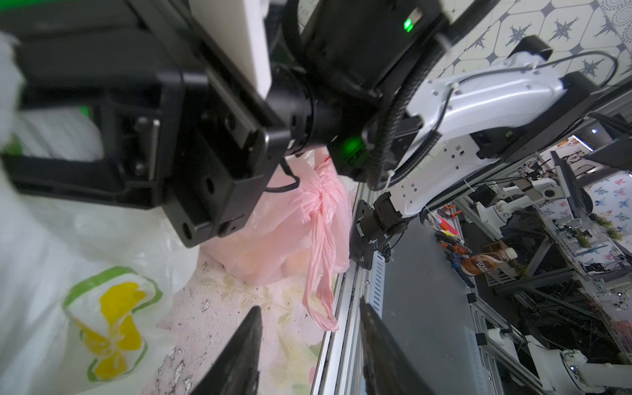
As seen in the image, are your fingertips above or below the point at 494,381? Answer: Above.
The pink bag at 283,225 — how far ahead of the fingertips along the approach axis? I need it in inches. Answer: 6.6 inches.
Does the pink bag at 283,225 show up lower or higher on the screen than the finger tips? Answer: Higher.
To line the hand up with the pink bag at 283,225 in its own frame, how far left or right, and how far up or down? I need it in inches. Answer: Left 1.3 inches, down 2.8 inches.
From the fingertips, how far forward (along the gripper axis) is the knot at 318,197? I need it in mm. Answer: 183 millimeters.
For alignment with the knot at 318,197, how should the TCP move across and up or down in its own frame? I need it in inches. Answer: Right 0.4 inches, down 1.7 inches.
